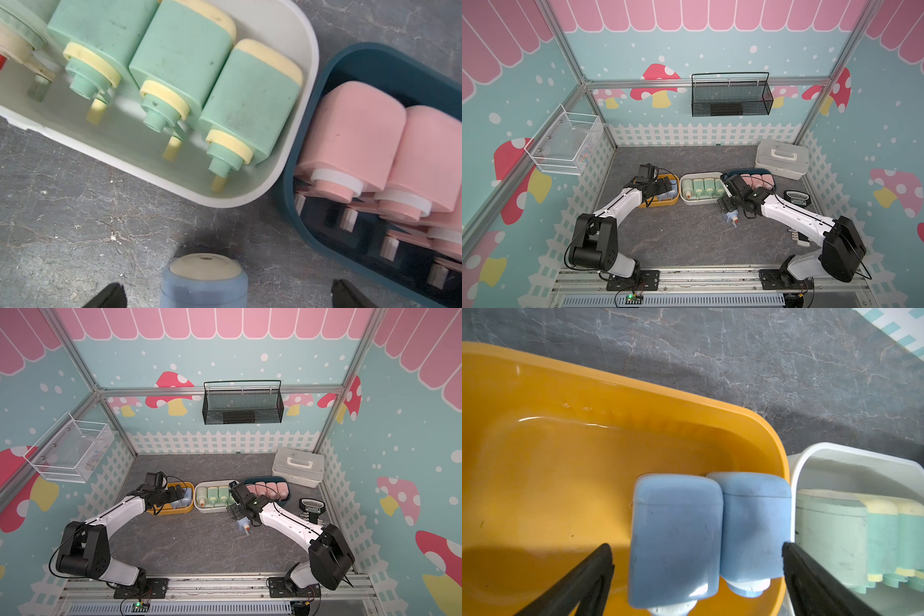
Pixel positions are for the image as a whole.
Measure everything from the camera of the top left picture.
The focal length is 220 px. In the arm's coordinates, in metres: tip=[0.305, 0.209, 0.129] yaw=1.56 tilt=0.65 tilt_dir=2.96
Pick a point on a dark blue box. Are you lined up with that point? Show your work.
Dark blue box: at (394, 62)
Where the gripper would land if lowered straight down: (221, 280)
Gap right in the picture ≈ 0.144 m
Gap up in the picture ≈ 0.152 m
Picture right, in the arm's axes = (cos(yaw), sin(yaw)) = (cos(1.56), sin(1.56)) = (0.011, 1.000)
Picture up, in the arm's axes = (-sin(yaw), cos(yaw)) = (-1.000, 0.011)
Move = gap right × picture right + gap up × picture up = 0.144 × (0.011, 1.000) + 0.152 × (-1.000, 0.011) = (-0.150, 0.146) m
New position = tip + move = (0.305, 0.209) + (-0.150, 0.146) = (0.155, 0.355) m
Distance to move = √((-0.150)² + 0.146²) = 0.209 m
Lined up (within 0.02 m)? 0.209 ≥ 0.02, so no
